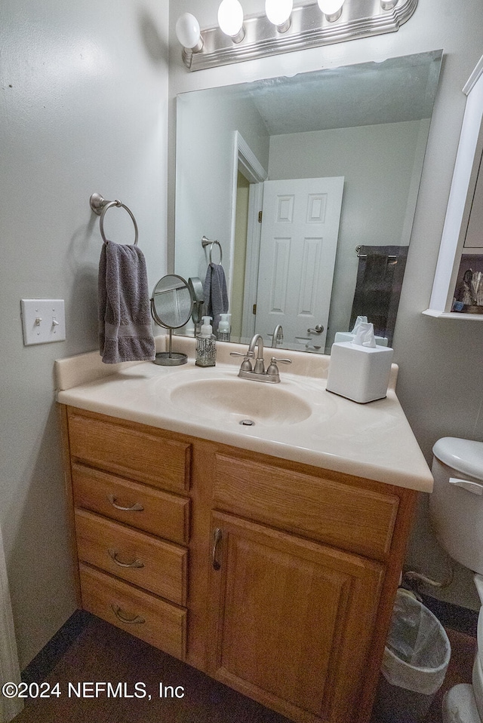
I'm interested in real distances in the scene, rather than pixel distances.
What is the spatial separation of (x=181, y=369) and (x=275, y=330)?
37 centimetres

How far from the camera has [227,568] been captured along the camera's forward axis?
74 cm

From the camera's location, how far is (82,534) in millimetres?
920

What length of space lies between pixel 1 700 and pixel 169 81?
1.90 metres

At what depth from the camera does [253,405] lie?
3.34ft

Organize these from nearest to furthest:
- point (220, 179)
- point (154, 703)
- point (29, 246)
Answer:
point (29, 246), point (154, 703), point (220, 179)

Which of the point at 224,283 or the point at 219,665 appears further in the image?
the point at 224,283

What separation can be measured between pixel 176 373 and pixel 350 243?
72 cm

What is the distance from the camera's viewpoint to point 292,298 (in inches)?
44.4

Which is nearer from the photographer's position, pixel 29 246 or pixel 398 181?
pixel 29 246

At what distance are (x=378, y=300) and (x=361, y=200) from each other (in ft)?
1.06

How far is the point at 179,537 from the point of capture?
0.78m

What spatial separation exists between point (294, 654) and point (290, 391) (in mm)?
625

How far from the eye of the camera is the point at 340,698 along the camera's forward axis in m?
0.69

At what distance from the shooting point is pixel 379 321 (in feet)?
3.42

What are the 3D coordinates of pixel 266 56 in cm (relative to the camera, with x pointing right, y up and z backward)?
(8, 99, -102)

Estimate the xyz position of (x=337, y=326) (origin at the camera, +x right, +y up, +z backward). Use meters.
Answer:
(0.33, 0.12, -1.09)

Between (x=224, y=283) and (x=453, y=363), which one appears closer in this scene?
(x=453, y=363)

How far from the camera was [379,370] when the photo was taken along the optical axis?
865 mm

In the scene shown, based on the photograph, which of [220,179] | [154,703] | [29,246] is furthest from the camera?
[220,179]

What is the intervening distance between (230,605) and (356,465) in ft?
1.64

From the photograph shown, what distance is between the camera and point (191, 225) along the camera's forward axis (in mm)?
1240

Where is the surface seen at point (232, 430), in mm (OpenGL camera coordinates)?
(-19, -149, -675)
